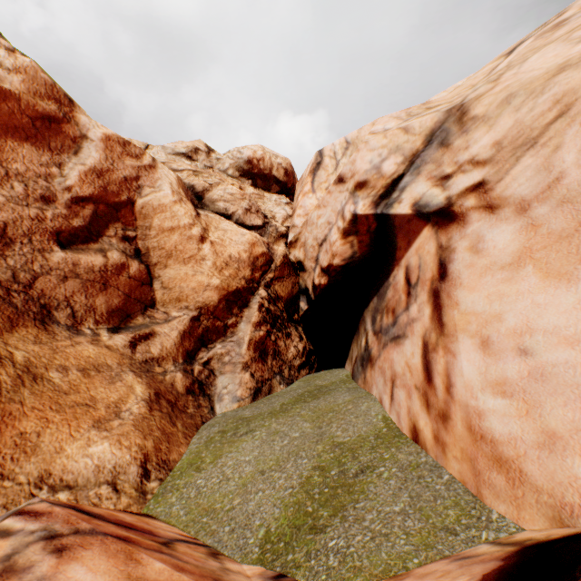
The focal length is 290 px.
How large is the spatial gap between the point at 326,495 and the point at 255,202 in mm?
9568

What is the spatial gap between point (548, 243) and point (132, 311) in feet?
27.7

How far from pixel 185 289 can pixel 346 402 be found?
5388 millimetres

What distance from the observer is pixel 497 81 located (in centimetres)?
538

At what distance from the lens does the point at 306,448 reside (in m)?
5.69

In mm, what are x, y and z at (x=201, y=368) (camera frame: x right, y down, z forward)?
(-2659, 2332, 8727)

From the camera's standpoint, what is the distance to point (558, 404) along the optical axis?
111 inches

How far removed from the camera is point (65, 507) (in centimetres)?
377

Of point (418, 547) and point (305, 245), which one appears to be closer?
point (418, 547)

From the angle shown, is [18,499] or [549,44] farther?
[549,44]

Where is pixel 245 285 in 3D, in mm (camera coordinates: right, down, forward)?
(-1437, -160, 9289)

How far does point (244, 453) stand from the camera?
6.03m

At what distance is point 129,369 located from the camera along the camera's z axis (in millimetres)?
6820

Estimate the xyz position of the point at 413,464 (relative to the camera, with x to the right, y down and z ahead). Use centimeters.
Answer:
(187, 264, 442)

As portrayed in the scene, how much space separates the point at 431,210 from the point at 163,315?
23.4ft

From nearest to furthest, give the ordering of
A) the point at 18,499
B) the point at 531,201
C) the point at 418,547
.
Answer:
the point at 418,547 → the point at 531,201 → the point at 18,499

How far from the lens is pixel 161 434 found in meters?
6.32

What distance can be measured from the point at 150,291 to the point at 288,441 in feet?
17.7

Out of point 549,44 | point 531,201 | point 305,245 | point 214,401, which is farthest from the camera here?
point 305,245

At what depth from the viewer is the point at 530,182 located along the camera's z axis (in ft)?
12.0

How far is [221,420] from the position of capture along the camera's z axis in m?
7.98

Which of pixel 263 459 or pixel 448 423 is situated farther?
pixel 263 459

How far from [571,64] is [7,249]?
31.9 ft
